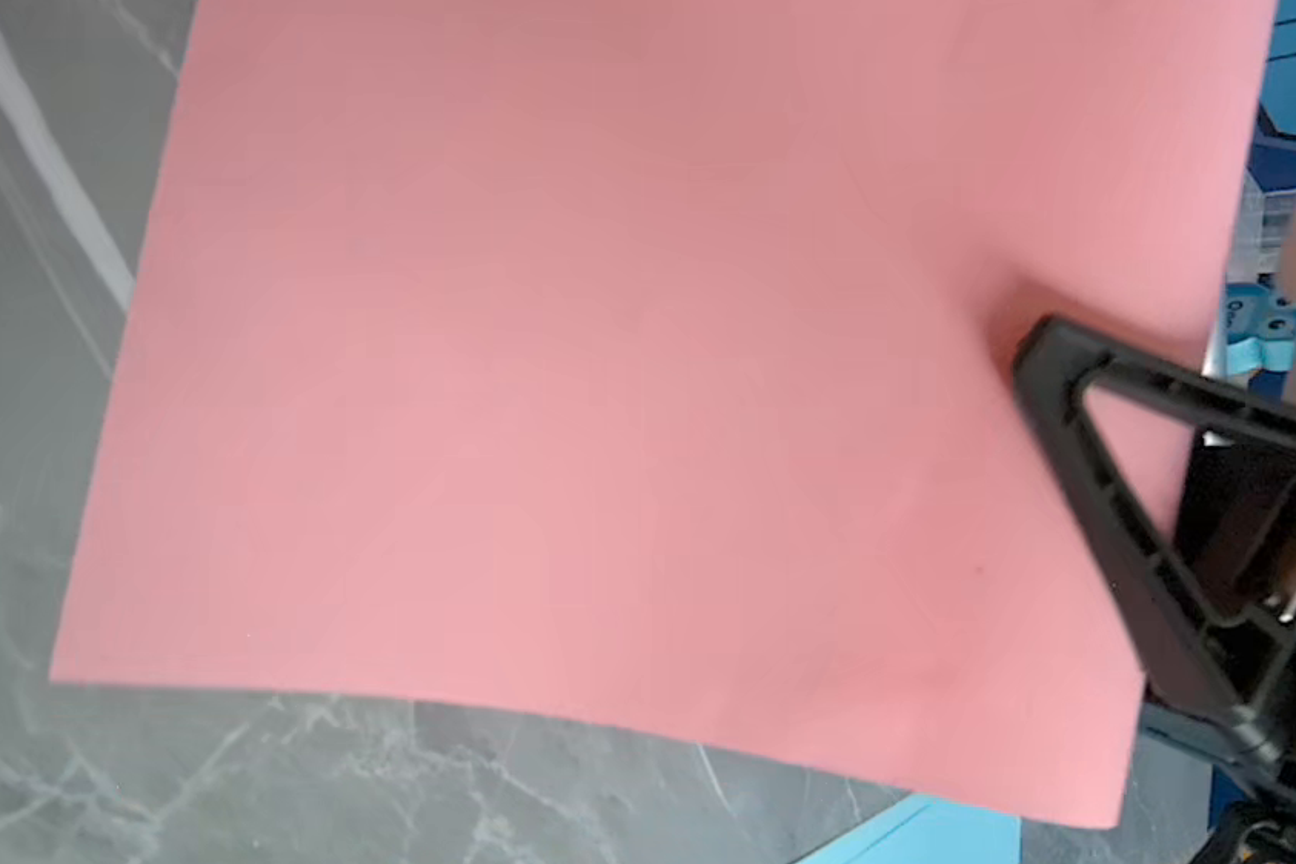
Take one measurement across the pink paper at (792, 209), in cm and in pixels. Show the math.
Physical size ~ 20.6 cm
Endpoints: (181, 87), (1216, 294)
Size in the image = sqrt((1216 - 181)**2 + (294 - 87)**2) = 1055 px
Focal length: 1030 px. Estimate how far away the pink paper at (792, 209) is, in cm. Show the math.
Depth = focal length * physical size / size in the image = 1030 * 20.6 / 1055 = 20.1 cm
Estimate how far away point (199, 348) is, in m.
0.181
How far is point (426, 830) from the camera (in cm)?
21.9
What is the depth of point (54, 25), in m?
0.163
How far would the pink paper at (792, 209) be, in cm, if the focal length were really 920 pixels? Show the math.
Depth = focal length * physical size / size in the image = 920 * 20.6 / 1055 = 18.0 cm
